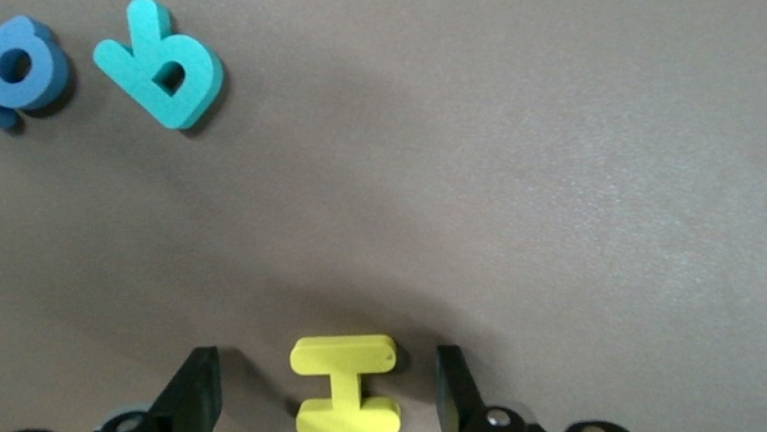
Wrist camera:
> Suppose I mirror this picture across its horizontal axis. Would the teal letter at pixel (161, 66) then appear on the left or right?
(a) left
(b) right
(a)
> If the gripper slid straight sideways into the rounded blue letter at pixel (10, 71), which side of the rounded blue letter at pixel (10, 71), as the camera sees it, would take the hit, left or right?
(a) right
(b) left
(a)
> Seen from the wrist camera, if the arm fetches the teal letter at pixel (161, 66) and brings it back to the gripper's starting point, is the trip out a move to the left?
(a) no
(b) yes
(b)
